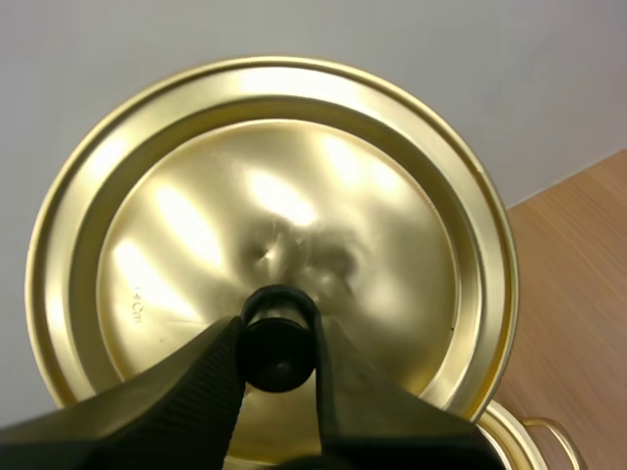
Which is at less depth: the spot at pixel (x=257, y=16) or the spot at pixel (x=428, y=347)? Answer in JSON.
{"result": "spot at pixel (x=428, y=347)"}
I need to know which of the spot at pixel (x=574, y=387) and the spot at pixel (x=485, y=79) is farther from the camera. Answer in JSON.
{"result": "spot at pixel (x=574, y=387)"}
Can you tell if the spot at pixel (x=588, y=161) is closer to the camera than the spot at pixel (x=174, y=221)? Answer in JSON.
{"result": false}
